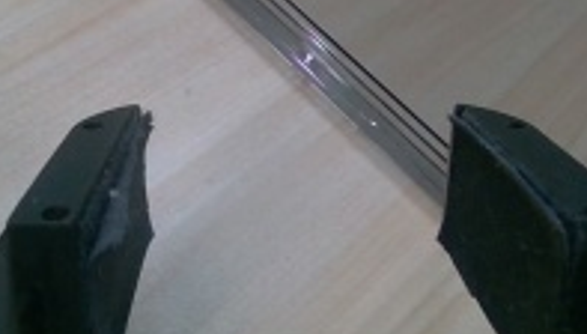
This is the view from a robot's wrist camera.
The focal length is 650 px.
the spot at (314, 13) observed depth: 18.3 centimetres.
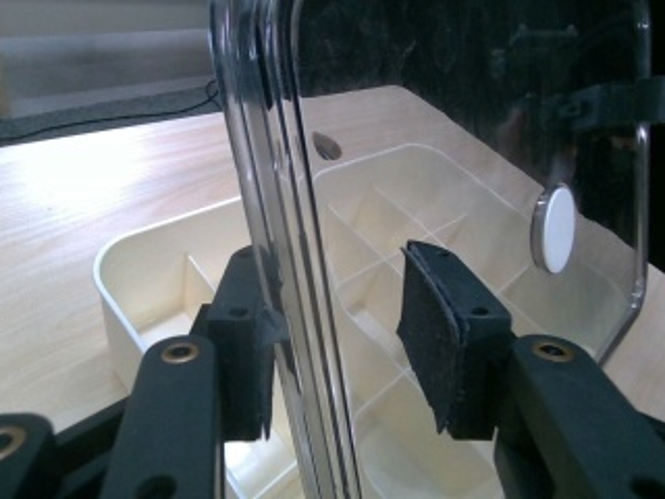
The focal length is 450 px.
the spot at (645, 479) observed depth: 5.1 centimetres.
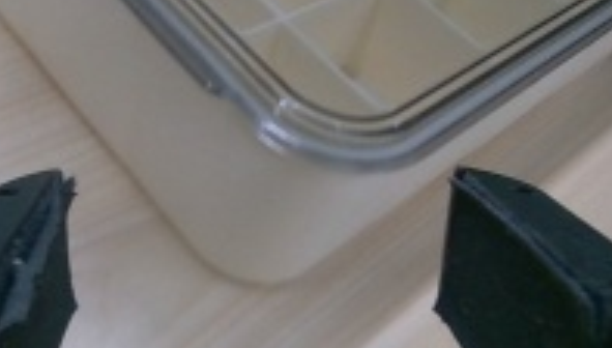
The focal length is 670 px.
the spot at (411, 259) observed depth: 24.5 centimetres.
